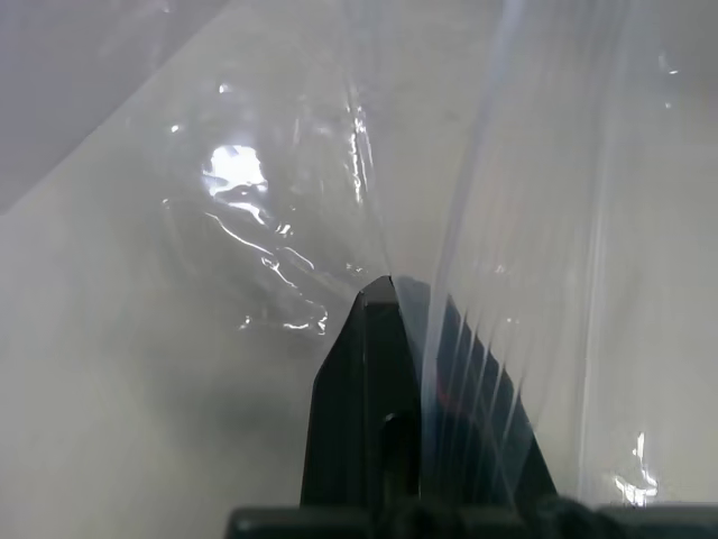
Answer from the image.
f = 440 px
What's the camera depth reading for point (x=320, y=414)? Around 6.6cm
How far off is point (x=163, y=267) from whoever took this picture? Around 15.3cm
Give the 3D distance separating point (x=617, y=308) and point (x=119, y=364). Around 15.6cm
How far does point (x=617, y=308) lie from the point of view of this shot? Around 13.0cm
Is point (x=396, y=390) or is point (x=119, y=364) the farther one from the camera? Point (x=119, y=364)
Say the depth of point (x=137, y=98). Around 18.6cm
